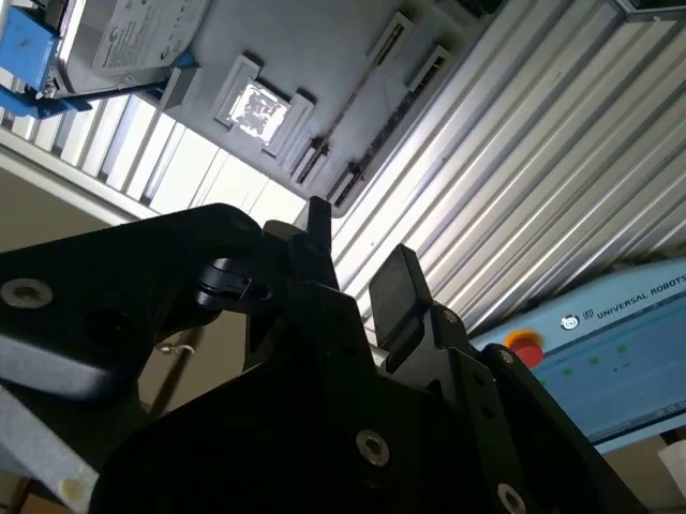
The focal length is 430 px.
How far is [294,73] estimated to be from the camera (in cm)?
32.0

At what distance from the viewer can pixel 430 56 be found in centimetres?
30.6

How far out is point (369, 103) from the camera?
329 millimetres

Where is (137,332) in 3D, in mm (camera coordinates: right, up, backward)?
(-33, -12, -69)

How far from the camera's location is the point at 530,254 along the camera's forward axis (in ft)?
1.311

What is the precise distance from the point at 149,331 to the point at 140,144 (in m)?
0.333

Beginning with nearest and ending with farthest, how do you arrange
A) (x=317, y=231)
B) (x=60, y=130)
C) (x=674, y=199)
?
(x=317, y=231)
(x=60, y=130)
(x=674, y=199)

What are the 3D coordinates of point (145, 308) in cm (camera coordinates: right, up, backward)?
(-3.4, -0.9, -7.3)

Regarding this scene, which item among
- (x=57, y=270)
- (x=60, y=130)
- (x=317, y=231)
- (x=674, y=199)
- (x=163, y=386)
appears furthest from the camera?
(x=163, y=386)

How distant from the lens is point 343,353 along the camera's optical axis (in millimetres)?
79

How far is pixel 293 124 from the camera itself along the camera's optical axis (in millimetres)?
332

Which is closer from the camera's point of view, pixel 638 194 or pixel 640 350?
pixel 638 194

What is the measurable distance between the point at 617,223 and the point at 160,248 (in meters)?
0.416

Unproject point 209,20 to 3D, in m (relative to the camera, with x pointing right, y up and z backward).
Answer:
(-0.096, 0.170, -0.303)

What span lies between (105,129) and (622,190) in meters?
0.446

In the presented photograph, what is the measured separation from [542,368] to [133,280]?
0.441m

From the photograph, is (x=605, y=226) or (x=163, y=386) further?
(x=163, y=386)

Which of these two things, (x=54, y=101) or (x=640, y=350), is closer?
(x=54, y=101)

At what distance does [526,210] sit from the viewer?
1.242 feet

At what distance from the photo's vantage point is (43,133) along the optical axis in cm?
35.1

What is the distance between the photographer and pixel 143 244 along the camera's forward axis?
3.37 inches

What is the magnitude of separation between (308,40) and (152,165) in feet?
0.554

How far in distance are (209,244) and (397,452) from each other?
0.058 meters
